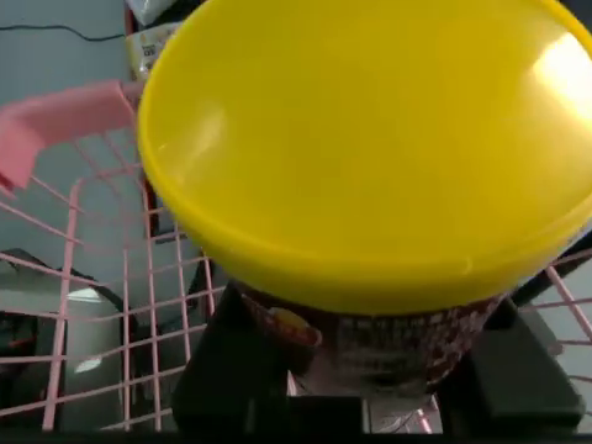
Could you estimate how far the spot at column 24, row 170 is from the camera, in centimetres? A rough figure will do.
26cm
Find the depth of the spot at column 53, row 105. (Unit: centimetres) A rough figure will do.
25cm
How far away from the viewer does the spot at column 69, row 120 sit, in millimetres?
256mm
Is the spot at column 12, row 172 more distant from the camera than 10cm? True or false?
true
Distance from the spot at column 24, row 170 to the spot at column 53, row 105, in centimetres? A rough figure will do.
4cm
